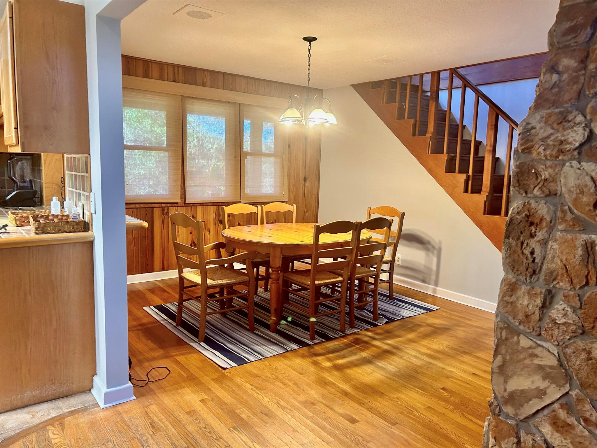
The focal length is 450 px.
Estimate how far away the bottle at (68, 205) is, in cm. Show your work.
Endpoints: (68, 196), (68, 213)
Real size ≈ 11.0 cm
Size in the image = 213 − 196 = 17 px
Distance = focal length × real size / size in the image = 450 × 11.0 / 17 = 291.2 cm
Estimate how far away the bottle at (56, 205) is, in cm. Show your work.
Endpoints: (55, 196), (55, 214)
Real size ≈ 11.3 cm
Size in the image = 214 − 196 = 18 px
Distance = focal length × real size / size in the image = 450 × 11.3 / 18 = 282.5 cm
